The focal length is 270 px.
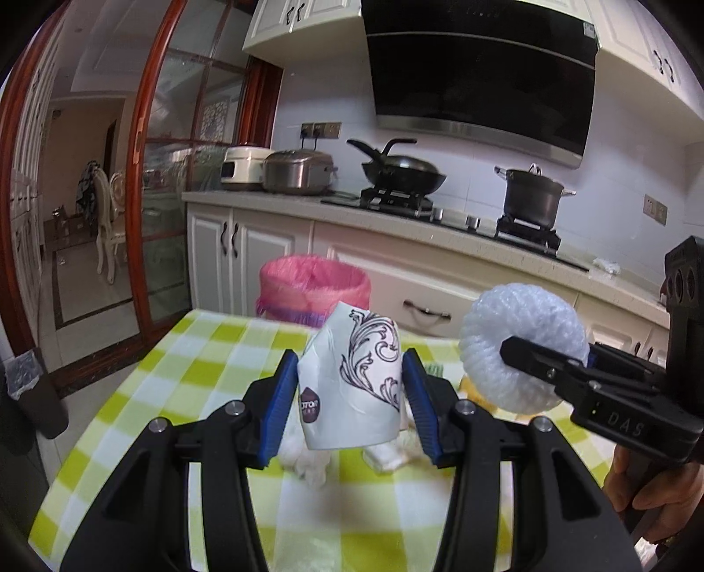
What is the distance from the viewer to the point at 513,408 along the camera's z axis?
135mm

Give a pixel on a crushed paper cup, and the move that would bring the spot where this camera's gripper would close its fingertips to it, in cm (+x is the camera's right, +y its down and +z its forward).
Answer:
(352, 383), offset (0.1, -0.1, -3.5)

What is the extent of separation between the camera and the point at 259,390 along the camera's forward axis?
0.289ft

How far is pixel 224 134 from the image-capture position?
126.5 centimetres

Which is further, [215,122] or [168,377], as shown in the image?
[215,122]

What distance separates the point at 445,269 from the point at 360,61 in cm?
122.3

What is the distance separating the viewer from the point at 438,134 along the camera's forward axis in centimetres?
100.4

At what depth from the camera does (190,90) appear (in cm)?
94.1

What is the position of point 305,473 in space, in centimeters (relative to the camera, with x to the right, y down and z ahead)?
(-4.5, 18.2, 22.4)

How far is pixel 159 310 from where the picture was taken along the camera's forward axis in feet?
4.027

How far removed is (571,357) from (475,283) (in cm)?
52.7

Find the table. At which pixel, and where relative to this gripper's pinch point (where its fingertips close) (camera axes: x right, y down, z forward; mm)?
(211,352), offset (-220, 64, 252)

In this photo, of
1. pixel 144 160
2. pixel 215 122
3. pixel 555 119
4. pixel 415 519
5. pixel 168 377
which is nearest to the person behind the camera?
pixel 415 519

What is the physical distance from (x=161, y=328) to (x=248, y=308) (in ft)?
2.273

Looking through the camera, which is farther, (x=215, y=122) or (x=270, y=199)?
(x=215, y=122)

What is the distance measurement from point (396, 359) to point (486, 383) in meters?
0.081

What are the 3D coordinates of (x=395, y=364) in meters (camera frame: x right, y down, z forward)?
(0.017, 0.029, 0.101)

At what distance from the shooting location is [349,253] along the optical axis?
0.741 meters

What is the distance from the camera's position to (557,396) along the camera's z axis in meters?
0.110
